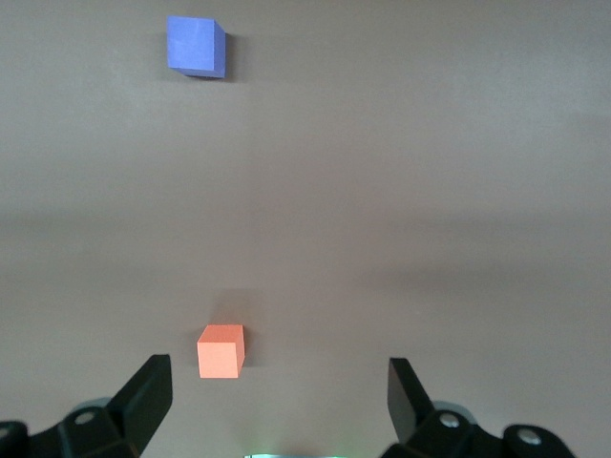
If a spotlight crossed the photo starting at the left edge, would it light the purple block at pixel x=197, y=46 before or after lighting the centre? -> Before.
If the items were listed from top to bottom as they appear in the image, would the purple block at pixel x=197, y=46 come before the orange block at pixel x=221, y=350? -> Yes.
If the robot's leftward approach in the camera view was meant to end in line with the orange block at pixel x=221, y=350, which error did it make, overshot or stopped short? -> Stopped short.
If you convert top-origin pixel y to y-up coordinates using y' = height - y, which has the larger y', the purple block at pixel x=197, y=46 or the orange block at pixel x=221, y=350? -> The purple block.
